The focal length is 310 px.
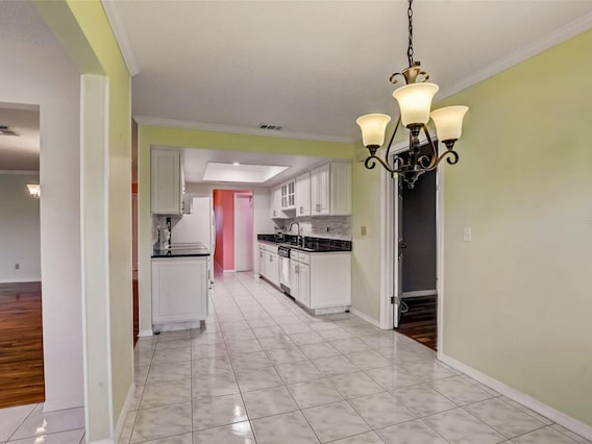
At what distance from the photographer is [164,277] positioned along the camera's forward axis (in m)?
3.61

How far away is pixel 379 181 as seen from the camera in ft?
12.2

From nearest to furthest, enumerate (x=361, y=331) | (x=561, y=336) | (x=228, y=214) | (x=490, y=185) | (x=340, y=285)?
1. (x=561, y=336)
2. (x=490, y=185)
3. (x=361, y=331)
4. (x=340, y=285)
5. (x=228, y=214)

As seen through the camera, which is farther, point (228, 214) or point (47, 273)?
point (228, 214)

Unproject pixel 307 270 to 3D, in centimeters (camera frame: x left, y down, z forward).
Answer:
(-16, 66, 430)

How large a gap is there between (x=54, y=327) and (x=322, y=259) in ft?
9.69

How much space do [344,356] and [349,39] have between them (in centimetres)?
262

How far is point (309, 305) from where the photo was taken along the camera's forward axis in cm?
424

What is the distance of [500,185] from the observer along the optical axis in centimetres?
233

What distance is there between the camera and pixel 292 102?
9.92 ft

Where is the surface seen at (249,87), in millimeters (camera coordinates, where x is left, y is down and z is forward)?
(398, -1152, 2671)

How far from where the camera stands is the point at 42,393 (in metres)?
2.36

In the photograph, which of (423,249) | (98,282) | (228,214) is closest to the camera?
(98,282)

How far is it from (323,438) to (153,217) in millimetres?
3385

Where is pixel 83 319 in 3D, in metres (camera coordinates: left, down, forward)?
(1.12, 0.52, 1.64)

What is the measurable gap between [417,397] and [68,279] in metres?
2.59

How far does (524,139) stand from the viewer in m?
2.17

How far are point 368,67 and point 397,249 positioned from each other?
2130 mm

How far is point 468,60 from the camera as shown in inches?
90.2

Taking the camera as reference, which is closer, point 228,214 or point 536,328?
point 536,328

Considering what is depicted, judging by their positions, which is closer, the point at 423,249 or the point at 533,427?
the point at 533,427

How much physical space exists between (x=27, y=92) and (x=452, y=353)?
3.79 meters

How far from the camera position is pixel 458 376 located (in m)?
2.59
